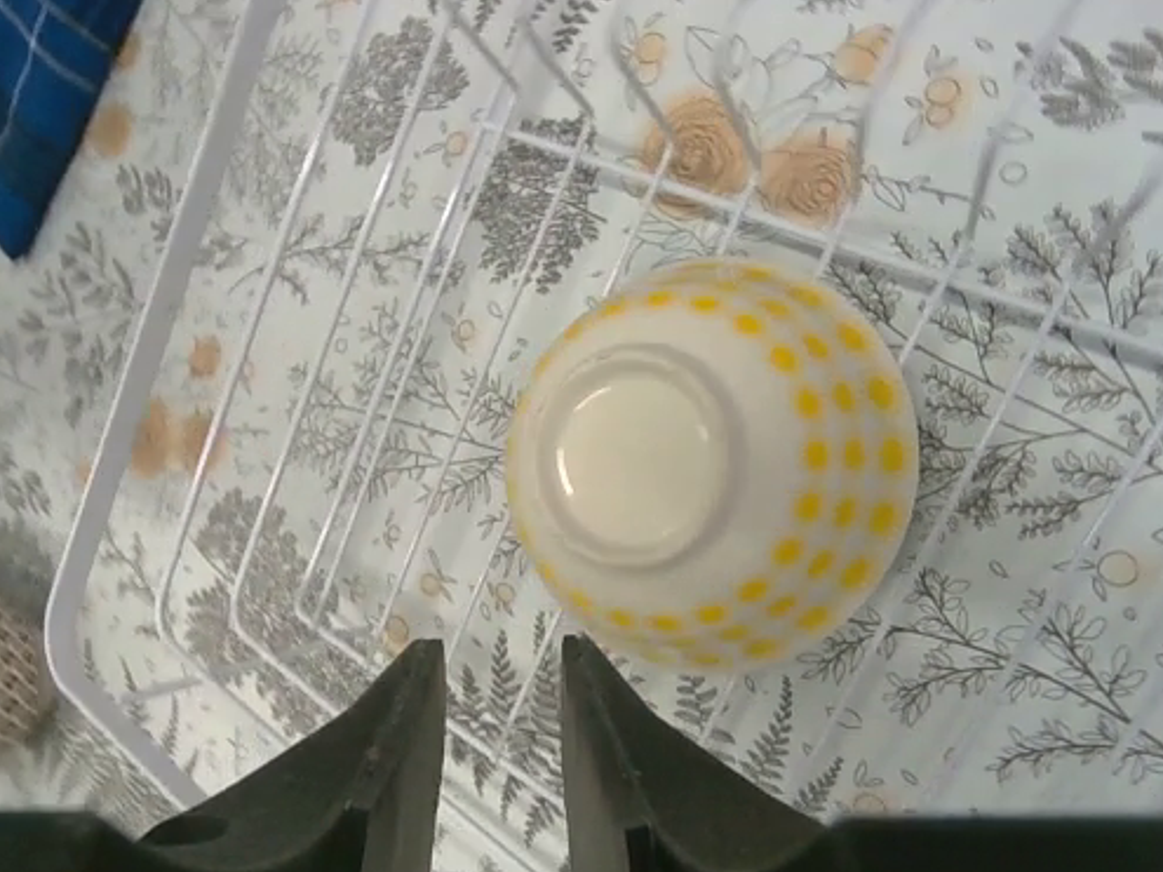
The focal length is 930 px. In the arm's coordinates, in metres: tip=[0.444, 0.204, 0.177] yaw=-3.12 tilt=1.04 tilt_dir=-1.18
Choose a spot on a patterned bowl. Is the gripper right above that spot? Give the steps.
Patterned bowl: pixel (713, 454)
Where the gripper would land: (715, 638)
Gap right in the image: about 0.006 m
Gap up in the image: about 0.044 m
Image right, in the arm's axes = (cos(yaw), sin(yaw)) = (cos(-3.12), sin(-3.12)) = (-1.000, -0.022)
Image up, in the arm's axes = (-sin(yaw), cos(yaw)) = (0.022, -1.000)
Move = gap right * image right + gap up * image up = 0.006 * (-1.000, -0.022) + 0.044 * (0.022, -1.000) = (-0.005, -0.044) m
Target = tip + move = (0.444, 0.204) + (-0.005, -0.044) = (0.439, 0.160) m
Length of the move = sqrt((-0.005)^2 + (-0.044)^2) = 0.044 m
Lined up (within 0.02 m)? 0.044 >= 0.02, so no
